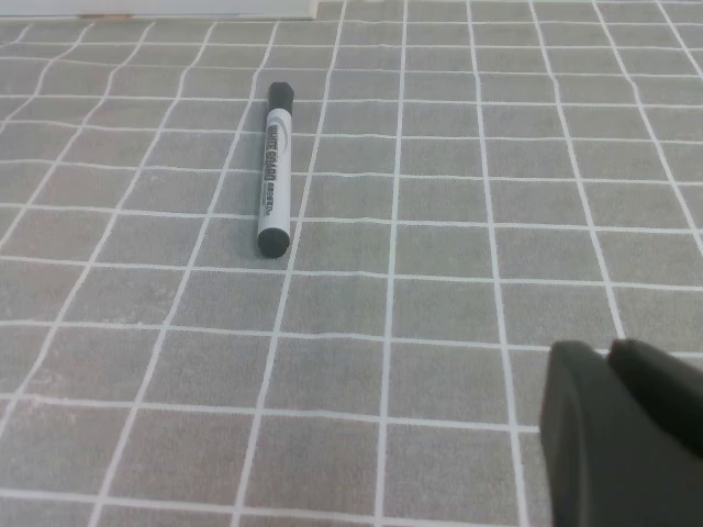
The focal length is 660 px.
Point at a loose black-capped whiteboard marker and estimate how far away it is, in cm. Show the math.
Location: (275, 170)
Edges: (263, 170), (291, 171)
Span in the image = √((291 - 263)² + (171 - 170)²) = 28 px
Real span ≈ 1.4 cm
Depth = focal length · real span / span in the image = 660 · 1.4 / 28 = 33.0 cm
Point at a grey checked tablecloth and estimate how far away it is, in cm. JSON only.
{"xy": [439, 273], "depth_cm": 30.7}
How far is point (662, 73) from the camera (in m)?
0.438
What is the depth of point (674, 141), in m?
0.381
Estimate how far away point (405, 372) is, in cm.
26.7
